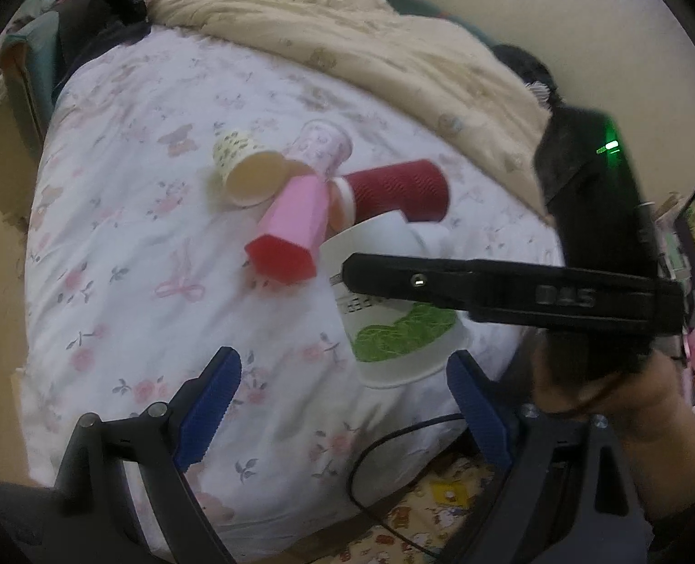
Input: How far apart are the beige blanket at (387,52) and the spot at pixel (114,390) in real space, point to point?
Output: About 0.731 m.
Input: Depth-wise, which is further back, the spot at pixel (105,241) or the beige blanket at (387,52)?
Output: The beige blanket at (387,52).
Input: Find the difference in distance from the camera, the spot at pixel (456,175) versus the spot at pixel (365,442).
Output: About 0.223 m.
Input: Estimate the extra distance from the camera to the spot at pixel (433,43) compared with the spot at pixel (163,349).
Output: About 0.426 m.
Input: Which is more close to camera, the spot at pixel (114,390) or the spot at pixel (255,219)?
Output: The spot at pixel (114,390).
